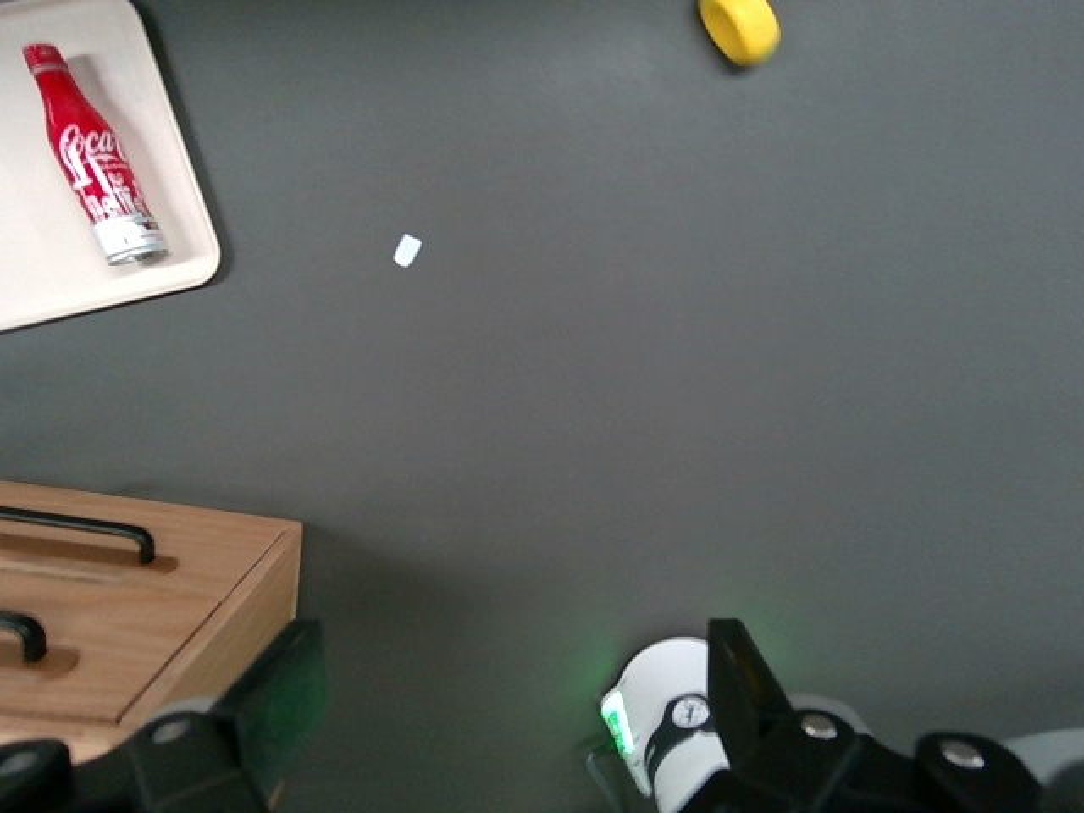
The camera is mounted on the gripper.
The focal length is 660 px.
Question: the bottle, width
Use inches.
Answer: 2.1 inches

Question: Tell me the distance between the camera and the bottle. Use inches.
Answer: 23.0 inches

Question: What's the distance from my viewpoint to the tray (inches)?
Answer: 25.2 inches

